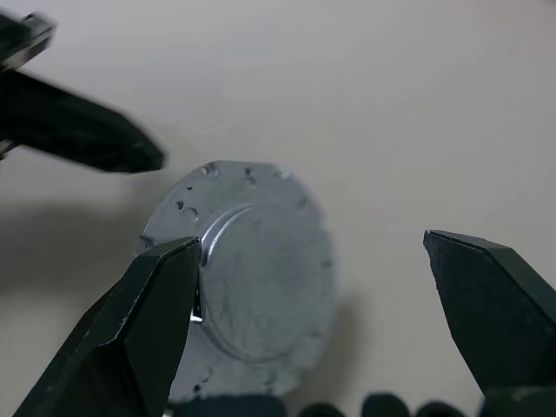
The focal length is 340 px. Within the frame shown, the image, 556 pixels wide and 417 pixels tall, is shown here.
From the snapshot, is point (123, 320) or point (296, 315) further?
point (296, 315)

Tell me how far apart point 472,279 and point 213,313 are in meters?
0.07

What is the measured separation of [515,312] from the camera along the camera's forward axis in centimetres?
6.5

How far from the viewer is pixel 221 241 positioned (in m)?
0.12

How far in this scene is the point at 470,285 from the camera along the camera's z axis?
0.259ft

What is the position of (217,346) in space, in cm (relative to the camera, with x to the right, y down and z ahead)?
(-1.7, 4.2, 10.6)

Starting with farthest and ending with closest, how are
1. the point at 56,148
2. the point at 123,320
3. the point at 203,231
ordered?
the point at 56,148, the point at 203,231, the point at 123,320

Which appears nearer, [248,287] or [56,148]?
[248,287]

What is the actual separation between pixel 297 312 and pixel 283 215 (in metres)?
0.04

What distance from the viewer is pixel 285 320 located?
0.429ft

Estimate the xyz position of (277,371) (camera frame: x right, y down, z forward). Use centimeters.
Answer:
(0.1, 5.9, 12.5)

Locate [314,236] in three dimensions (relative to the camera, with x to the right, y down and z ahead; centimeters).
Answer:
(1.7, 1.1, 14.2)

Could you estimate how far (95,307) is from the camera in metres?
0.07

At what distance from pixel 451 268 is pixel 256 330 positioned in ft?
0.23

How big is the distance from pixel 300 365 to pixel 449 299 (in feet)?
0.22

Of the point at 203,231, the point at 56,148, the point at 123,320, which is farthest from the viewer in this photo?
the point at 56,148

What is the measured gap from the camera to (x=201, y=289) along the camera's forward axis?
10.7 cm

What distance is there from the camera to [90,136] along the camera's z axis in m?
0.17

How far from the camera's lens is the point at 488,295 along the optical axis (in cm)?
7.3

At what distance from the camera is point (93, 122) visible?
0.549ft

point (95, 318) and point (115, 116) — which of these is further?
point (115, 116)

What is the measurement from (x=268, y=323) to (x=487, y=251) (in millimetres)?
79
